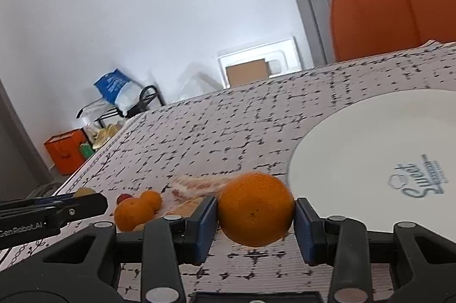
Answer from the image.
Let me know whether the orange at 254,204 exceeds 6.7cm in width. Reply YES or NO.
NO
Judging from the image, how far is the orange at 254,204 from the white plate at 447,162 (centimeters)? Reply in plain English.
Measured in 3D, the distance from the orange at 254,204 to the white plate at 447,162 is 20.5cm.
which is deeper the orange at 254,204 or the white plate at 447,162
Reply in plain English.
Of the orange at 254,204 and the white plate at 447,162, the more distant from the viewpoint is the white plate.
